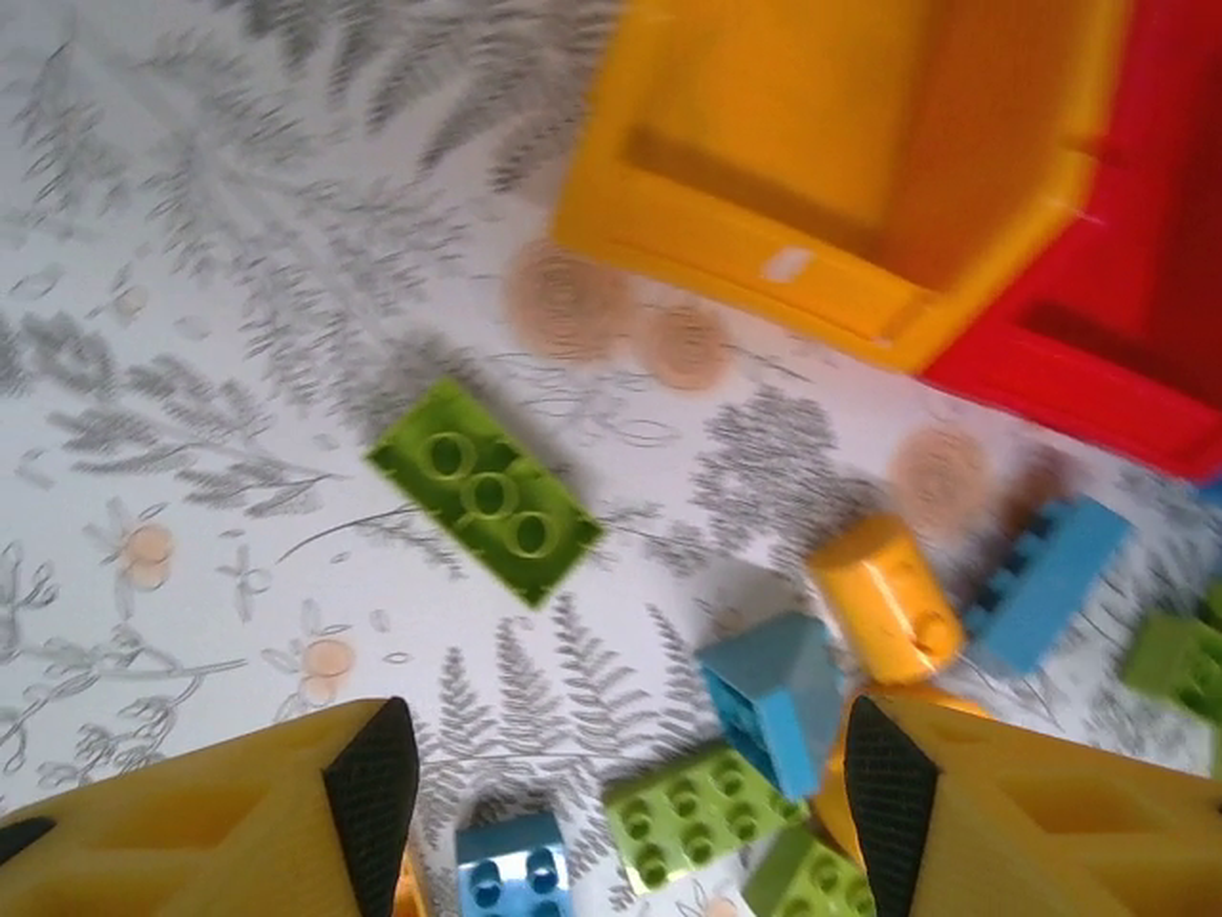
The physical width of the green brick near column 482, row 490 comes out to thirty millimetres.
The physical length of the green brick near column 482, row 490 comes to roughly sixty-three millimetres.
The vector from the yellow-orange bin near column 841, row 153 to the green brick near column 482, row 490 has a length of one hundred sixty-six millimetres.
